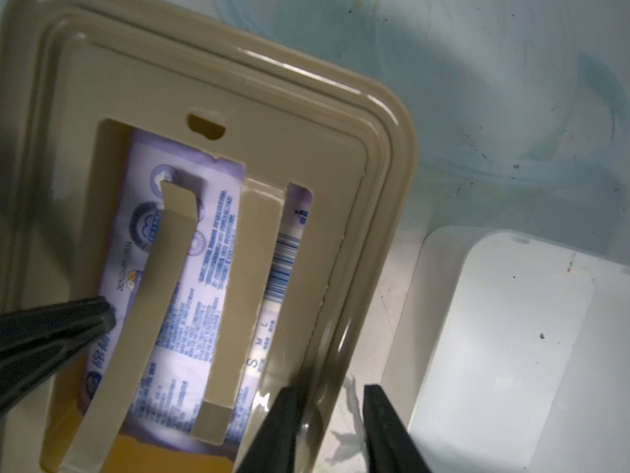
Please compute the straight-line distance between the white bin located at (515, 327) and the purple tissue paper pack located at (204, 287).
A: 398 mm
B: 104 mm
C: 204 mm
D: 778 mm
C
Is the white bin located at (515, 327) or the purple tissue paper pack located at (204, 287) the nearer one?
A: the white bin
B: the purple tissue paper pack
B
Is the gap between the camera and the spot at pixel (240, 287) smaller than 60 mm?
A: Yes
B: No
B
